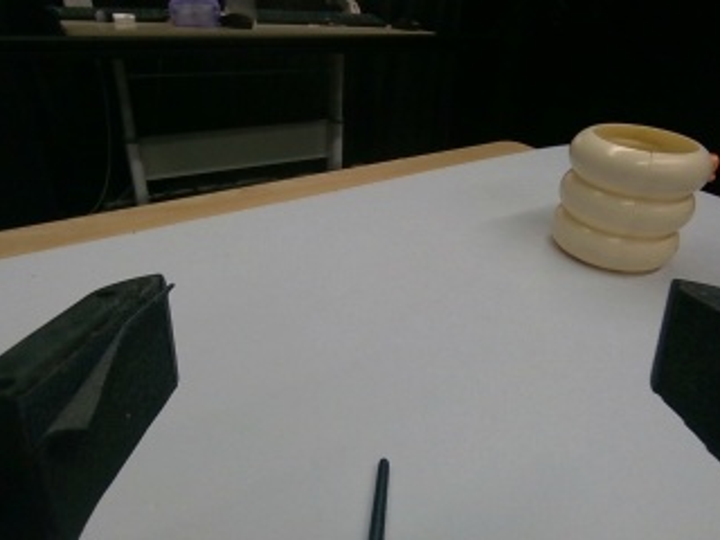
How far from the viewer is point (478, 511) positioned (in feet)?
0.692

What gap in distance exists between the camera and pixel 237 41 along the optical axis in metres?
1.089

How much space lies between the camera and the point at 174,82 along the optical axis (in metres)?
1.556

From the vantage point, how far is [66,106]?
148.1cm

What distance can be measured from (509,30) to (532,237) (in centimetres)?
103.6

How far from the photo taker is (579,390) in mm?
280

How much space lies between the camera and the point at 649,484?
8.95 inches

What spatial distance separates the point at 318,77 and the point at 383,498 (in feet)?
5.887

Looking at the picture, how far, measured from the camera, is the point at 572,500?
0.218 metres

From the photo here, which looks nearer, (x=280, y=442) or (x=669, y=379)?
(x=669, y=379)

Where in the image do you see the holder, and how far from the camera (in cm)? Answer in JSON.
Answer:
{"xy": [633, 196], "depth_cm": 35.6}

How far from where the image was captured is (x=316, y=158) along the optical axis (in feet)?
6.324

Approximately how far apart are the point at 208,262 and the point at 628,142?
14.07 inches

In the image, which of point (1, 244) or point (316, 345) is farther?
point (1, 244)

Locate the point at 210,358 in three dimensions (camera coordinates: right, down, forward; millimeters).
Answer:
(-87, 52, 283)

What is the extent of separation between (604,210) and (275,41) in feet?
3.222

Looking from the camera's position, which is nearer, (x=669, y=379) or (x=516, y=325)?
(x=669, y=379)

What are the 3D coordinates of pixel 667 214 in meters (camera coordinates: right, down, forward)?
(0.229, -0.041, 0.359)
